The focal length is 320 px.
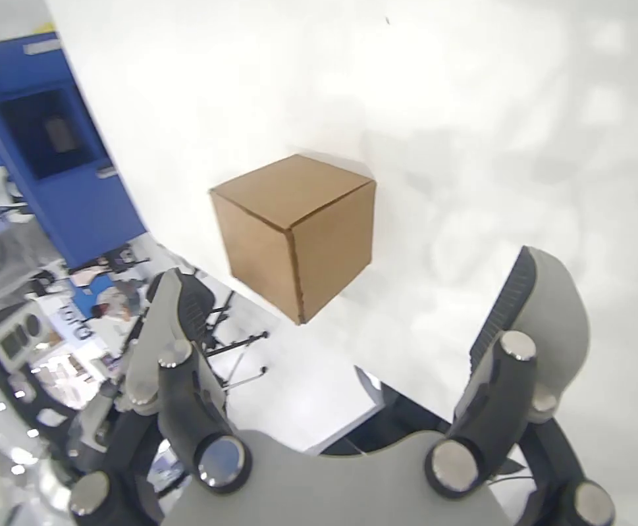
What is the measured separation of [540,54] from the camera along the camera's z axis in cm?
11.8

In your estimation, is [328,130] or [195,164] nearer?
[328,130]

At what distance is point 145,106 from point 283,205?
324mm

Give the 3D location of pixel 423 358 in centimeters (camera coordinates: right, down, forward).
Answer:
(9.4, 8.2, 27.2)

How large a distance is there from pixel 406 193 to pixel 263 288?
0.376 feet

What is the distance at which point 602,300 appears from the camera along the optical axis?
0.492 feet

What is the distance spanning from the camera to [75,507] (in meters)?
0.063

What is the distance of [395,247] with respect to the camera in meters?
0.226

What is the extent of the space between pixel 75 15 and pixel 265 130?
0.392m

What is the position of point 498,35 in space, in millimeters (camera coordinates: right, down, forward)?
(77, -97, 124)

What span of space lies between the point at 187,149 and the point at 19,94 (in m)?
0.868

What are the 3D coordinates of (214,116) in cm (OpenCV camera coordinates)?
(-9.6, -13.9, 29.5)

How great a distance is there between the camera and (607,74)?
10.7cm

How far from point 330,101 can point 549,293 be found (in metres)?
0.174

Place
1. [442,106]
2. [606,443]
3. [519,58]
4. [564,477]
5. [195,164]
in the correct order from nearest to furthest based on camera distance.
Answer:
[564,477] → [519,58] → [442,106] → [606,443] → [195,164]

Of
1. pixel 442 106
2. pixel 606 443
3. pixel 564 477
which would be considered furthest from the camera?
pixel 606 443

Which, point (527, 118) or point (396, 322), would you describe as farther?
point (396, 322)

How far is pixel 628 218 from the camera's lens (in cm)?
12.6

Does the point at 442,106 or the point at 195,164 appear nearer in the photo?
the point at 442,106

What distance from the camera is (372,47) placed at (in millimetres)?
162

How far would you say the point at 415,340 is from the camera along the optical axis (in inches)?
10.50

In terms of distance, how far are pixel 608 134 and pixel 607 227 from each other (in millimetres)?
42

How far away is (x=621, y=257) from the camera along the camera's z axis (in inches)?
5.30
